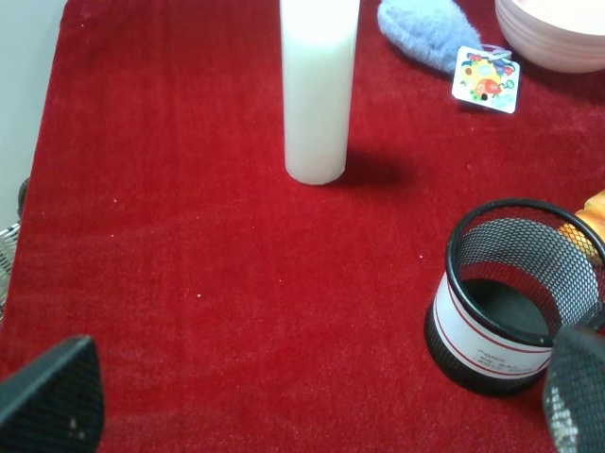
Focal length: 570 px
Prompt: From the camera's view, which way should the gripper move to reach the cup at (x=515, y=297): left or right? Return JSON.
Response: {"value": "right"}

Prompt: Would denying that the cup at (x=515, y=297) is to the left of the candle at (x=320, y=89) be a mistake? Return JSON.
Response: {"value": "no"}

